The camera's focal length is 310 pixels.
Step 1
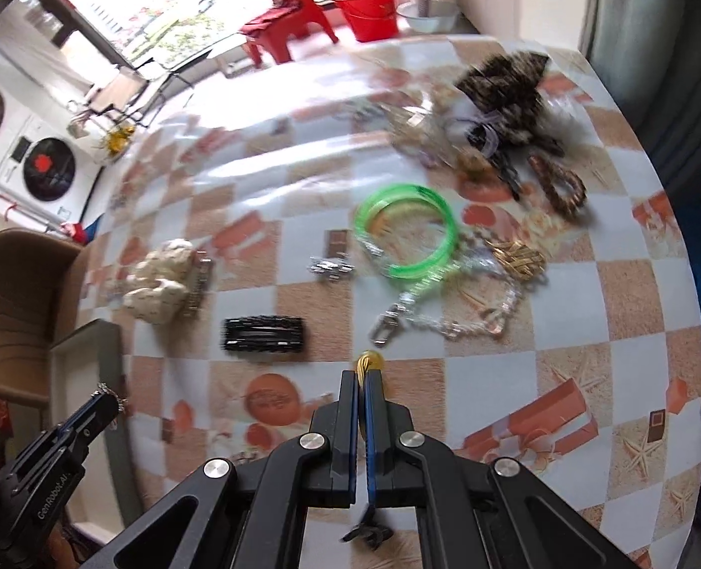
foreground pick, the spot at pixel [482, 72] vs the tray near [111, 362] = the spot at pixel [482, 72]
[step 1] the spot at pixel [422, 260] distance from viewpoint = 22.7 centimetres
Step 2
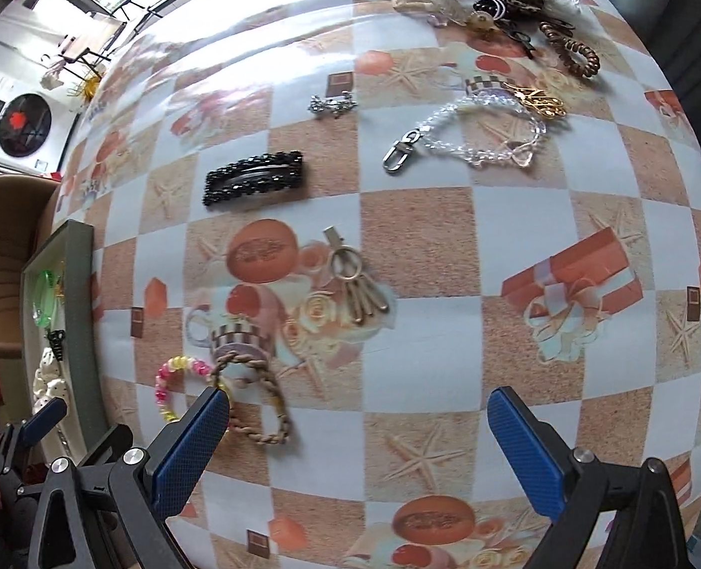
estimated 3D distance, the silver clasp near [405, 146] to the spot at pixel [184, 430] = 18.2 centimetres
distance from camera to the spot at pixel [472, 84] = 17.1 centimetres
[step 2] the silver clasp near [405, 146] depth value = 17.4 centimetres
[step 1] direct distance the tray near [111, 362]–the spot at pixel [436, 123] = 42.5 centimetres
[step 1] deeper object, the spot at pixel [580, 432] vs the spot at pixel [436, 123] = the spot at pixel [436, 123]
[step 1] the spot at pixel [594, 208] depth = 19.8 centimetres
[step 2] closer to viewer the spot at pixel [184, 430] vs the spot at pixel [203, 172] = the spot at pixel [184, 430]
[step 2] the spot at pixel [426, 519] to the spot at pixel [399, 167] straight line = 21.8 centimetres
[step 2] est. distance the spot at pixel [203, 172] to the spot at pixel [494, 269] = 21.8 centimetres
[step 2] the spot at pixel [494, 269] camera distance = 15.7 centimetres
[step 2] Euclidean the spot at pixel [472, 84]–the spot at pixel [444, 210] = 10.5 centimetres
